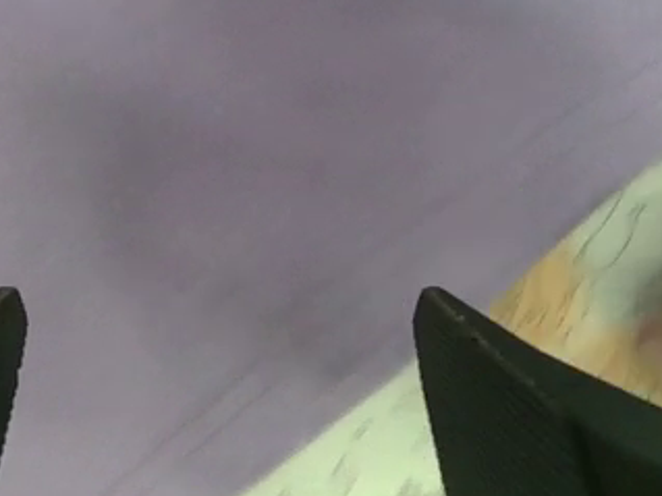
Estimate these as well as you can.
(1) Estimate depth: the surface at (472, 32). Report lengths in m. Format: JSON
Solution: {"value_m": 0.169}
(2) How far from the camera would you say the surface at (503, 256) is? Report lengths in m. Format: JSON
Solution: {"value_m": 0.190}
(3) Which of the surface at (594, 289) and the surface at (111, 73) is at the front, depth-wise? Format: JSON
Solution: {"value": "surface at (111, 73)"}
(4) Depth of the surface at (609, 318) minus depth of the surface at (23, 156)? Report lengths in m. Format: JSON
Solution: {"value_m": 0.029}
(5) depth from camera for the surface at (67, 281)
Report lengths in m. Format: JSON
Solution: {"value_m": 0.185}
